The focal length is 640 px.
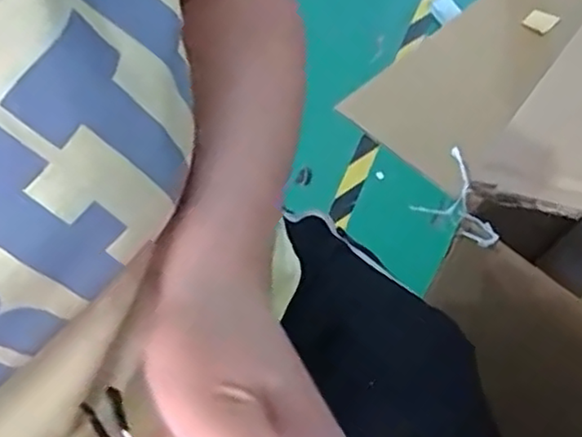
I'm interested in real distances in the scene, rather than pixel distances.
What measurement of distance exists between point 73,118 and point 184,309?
0.216 feet

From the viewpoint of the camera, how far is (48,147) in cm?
20.2

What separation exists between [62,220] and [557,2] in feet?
2.230

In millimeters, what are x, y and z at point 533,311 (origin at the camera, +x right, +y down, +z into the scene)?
(213, 80, 528)

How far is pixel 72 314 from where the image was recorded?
232 millimetres

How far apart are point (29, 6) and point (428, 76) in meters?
0.542

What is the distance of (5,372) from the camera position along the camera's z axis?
228 mm

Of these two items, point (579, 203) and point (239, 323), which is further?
point (579, 203)

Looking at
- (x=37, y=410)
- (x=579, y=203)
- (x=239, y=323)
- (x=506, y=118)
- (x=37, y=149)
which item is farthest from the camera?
(x=506, y=118)

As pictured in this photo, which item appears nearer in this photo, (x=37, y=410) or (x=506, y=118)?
(x=37, y=410)

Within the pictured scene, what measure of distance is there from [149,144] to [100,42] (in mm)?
32

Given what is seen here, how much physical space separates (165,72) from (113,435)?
124mm

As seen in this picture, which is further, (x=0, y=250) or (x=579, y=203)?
(x=579, y=203)

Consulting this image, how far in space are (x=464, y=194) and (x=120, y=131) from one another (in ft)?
1.438

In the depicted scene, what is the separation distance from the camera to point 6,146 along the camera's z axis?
0.199 meters

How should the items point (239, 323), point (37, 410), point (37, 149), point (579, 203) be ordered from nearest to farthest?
point (37, 149) → point (239, 323) → point (37, 410) → point (579, 203)

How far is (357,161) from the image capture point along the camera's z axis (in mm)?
1265

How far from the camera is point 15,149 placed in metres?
0.200

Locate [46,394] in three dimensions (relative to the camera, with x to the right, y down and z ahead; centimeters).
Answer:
(-9.5, 7.1, 27.0)

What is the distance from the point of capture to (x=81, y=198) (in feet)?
0.694

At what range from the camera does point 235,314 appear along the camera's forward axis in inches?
9.01

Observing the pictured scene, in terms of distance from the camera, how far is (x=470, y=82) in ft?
2.180

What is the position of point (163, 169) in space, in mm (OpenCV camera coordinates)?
(-41, -15, 233)
